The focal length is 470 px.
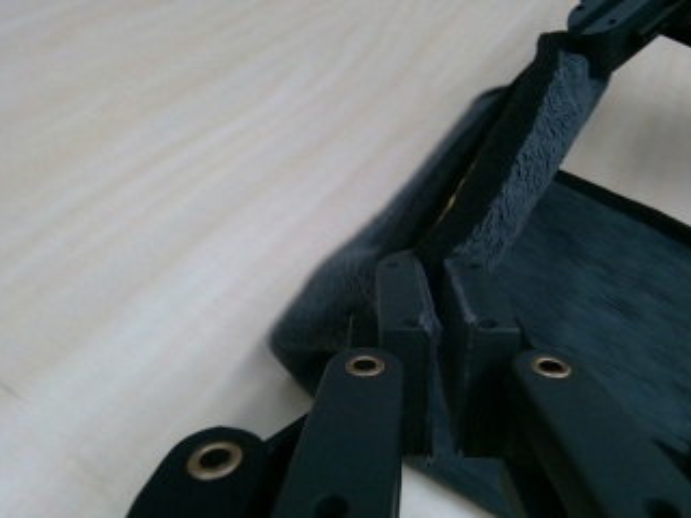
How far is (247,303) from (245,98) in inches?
5.76

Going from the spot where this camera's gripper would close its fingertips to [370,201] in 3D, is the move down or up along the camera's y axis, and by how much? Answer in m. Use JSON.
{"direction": "up", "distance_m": 0.038}

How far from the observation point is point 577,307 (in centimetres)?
21.4

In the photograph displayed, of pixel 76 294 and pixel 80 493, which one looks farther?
pixel 76 294

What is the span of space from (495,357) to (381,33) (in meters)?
0.343

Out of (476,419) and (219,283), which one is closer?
(476,419)

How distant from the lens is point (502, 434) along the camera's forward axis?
0.245 ft

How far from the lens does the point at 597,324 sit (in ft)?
0.688

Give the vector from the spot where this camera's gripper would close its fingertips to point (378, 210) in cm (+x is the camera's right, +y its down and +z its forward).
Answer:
(-0.2, -3.3, 13.2)

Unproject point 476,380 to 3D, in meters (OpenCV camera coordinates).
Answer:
(0.021, 0.020, 0.074)

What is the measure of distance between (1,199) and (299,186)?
0.134 m

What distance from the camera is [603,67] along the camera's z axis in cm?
19.6

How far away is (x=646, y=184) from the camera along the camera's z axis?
0.284 meters

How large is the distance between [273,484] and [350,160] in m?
0.224

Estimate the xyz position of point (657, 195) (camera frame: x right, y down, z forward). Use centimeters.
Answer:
(19.7, -4.0, 27.9)

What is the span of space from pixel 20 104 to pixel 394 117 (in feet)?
0.679

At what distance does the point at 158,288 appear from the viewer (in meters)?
0.205

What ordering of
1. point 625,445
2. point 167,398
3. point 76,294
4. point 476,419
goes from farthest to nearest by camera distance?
point 76,294
point 167,398
point 476,419
point 625,445

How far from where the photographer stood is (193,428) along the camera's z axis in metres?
0.171

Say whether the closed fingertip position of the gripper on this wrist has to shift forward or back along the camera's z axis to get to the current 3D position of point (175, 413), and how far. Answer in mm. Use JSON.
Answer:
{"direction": "forward", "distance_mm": 62}

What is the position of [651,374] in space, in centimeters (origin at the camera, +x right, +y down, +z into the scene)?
(13.6, 5.2, 19.7)

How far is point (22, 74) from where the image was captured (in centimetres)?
28.2

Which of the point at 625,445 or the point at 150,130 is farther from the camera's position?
the point at 150,130

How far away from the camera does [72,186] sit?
23.4cm

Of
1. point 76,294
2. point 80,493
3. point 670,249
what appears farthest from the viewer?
point 670,249

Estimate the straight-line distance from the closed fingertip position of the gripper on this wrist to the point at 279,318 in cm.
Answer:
10.2

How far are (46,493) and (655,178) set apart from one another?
349mm
